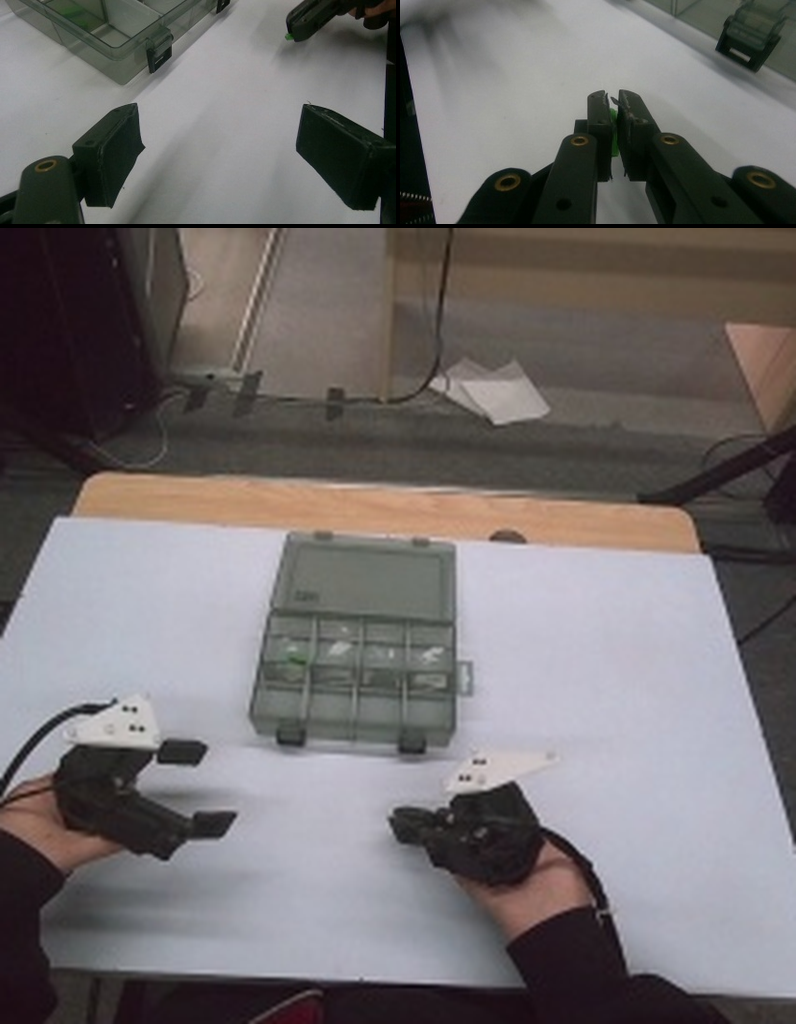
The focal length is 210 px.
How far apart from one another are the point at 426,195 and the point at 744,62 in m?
0.228

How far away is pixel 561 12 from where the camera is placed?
0.203 m

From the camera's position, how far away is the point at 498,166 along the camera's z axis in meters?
0.138

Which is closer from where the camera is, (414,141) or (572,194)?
(572,194)

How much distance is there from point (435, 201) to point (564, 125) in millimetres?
101

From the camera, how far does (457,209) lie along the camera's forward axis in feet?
0.425

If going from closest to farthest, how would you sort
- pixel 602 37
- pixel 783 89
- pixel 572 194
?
pixel 572 194 → pixel 783 89 → pixel 602 37

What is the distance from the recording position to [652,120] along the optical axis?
0.271 feet

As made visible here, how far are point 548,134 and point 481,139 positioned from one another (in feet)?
0.181

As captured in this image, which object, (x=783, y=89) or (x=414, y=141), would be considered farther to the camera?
(x=414, y=141)

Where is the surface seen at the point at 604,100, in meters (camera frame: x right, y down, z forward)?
(0.003, -0.005, 0.100)

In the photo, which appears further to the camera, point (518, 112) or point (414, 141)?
point (414, 141)

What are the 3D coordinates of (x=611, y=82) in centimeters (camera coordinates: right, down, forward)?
(0.9, -2.1, 14.7)

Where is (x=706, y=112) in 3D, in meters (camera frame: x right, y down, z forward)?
(0.063, 0.001, 0.120)

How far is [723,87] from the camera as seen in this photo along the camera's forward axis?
12.5 centimetres

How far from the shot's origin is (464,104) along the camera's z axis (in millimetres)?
177

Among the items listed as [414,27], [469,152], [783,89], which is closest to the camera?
[783,89]

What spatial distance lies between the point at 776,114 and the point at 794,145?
0.68 inches

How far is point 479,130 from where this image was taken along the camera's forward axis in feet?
0.518

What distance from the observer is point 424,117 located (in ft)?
0.596

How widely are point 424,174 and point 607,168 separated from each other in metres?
0.156

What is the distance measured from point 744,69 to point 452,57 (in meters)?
0.258

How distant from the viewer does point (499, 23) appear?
223mm
